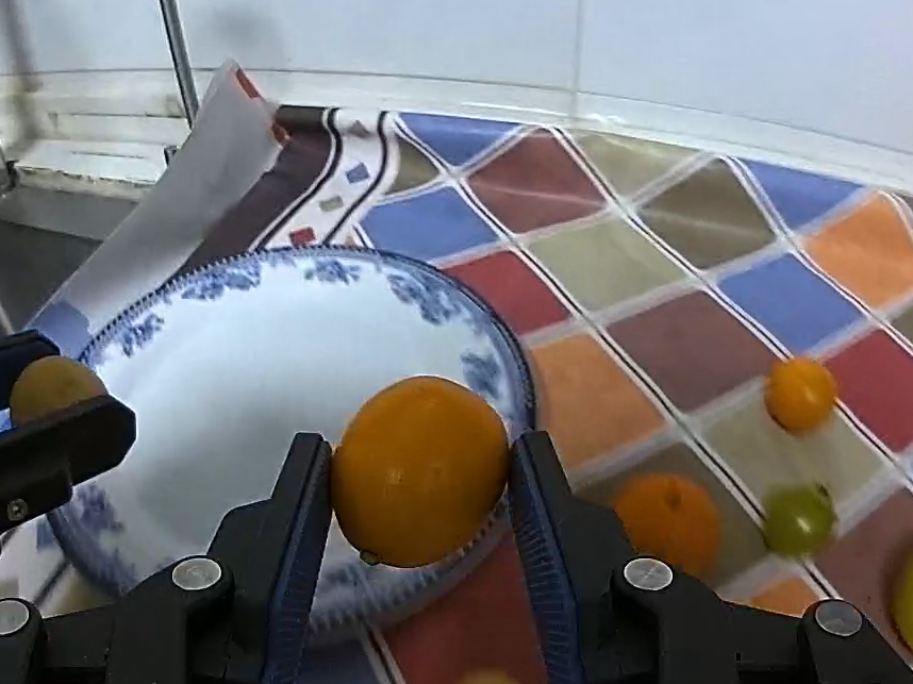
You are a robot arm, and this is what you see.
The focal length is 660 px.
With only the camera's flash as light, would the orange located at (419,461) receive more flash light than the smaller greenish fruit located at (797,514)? Yes.
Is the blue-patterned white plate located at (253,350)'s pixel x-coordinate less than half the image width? Yes.
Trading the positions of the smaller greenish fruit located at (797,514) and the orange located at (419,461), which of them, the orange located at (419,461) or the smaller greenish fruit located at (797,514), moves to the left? The smaller greenish fruit.
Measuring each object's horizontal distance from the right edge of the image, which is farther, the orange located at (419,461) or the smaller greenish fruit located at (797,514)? The orange.
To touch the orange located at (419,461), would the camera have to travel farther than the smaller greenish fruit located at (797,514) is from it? No.
